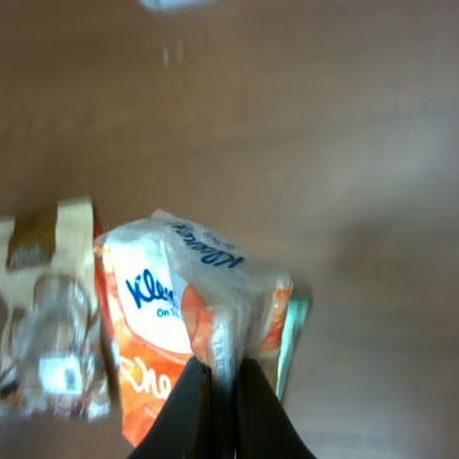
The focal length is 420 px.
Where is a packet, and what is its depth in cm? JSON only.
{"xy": [52, 381], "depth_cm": 43.5}
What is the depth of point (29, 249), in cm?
45.3
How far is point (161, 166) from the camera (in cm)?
42.2
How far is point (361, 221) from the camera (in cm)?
35.6
